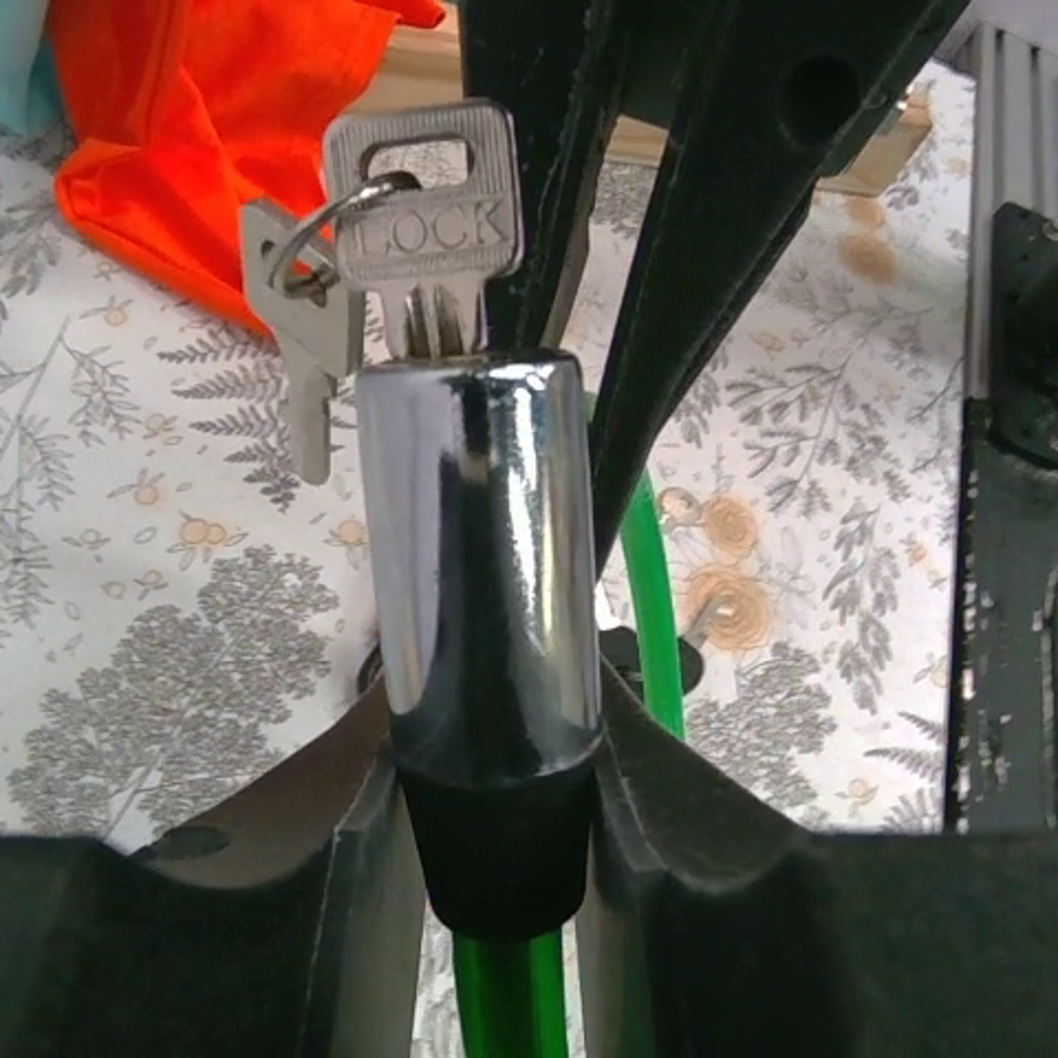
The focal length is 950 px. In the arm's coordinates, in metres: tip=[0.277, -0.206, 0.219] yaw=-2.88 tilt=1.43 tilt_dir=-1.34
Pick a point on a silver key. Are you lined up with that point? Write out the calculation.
Silver key: at (419, 221)
Where the gripper would land if lowered vertically: (377, 906)
Offset right in the image ~ -0.024 m (as if seen from straight overhead; perspective puts the point's pixel right of the landing spot)
Offset up in the image ~ 0.011 m
Image right, in the arm's axes = (cos(yaw), sin(yaw)) = (cos(-2.88), sin(-2.88)) = (-0.966, -0.259)
Image up, in the arm's axes = (-sin(yaw), cos(yaw)) = (0.259, -0.966)
Move = offset right * image right + offset up * image up = -0.024 * (-0.966, -0.259) + 0.011 * (0.259, -0.966) = (0.026, -0.004) m
New position = tip + move = (0.277, -0.206) + (0.026, -0.004) = (0.303, -0.210) m
Length of the move = sqrt(0.026**2 + (-0.004)**2) = 0.026 m
Lined up (within 0.02 m)? 0.026 >= 0.02, so no
